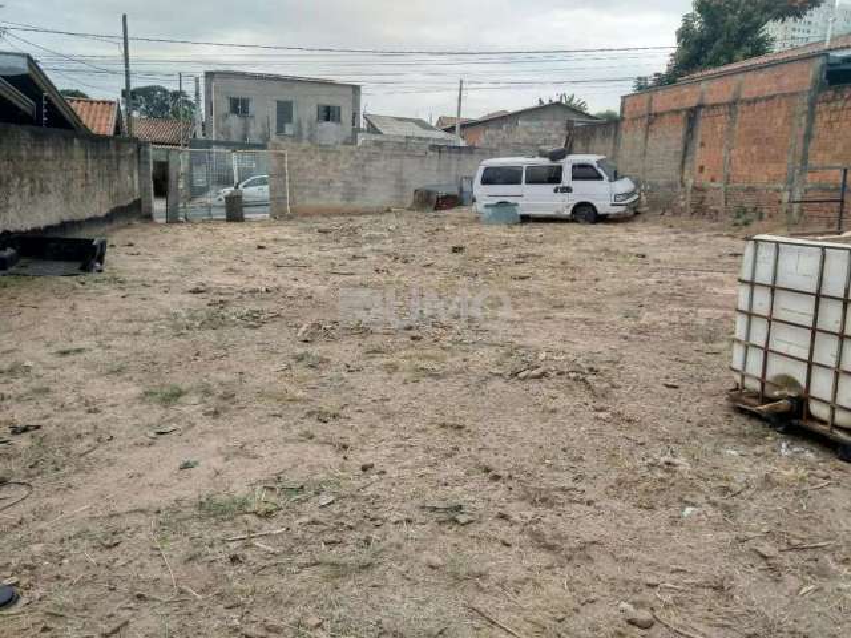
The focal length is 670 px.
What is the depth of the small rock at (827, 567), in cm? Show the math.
Edge pixels: (815, 569), (843, 569)
Actual size ≈ 11.0 cm
Apparent size = 843 − 815 = 28 px
Distance from the camera = focal length × actual size ÷ apparent size = 670 × 11.0 ÷ 28 = 263.2 cm
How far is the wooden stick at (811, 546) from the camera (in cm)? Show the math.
Edge pixels: (785, 547), (832, 545)
Actual size ≈ 19.6 cm
Apparent size = √((832 − 785)² + (547 − 545)²) = 47 px
Distance from the camera = focal length × actual size ÷ apparent size = 670 × 19.6 ÷ 47 = 279.4 cm
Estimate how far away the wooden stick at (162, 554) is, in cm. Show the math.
Edge pixels: (150, 521), (177, 591)
Actual size ≈ 29.6 cm
Apparent size = √((177 − 150)² + (591 − 521)²) = 75 px
Distance from the camera = focal length × actual size ÷ apparent size = 670 × 29.6 ÷ 75 = 264.4 cm
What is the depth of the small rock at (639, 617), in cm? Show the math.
Edge pixels: (618, 609), (655, 622)
Actual size ≈ 13.5 cm
Apparent size = √((655 − 618)² + (622 − 609)²) = 39 px
Distance from the camera = focal length × actual size ÷ apparent size = 670 × 13.5 ÷ 39 = 231.9 cm
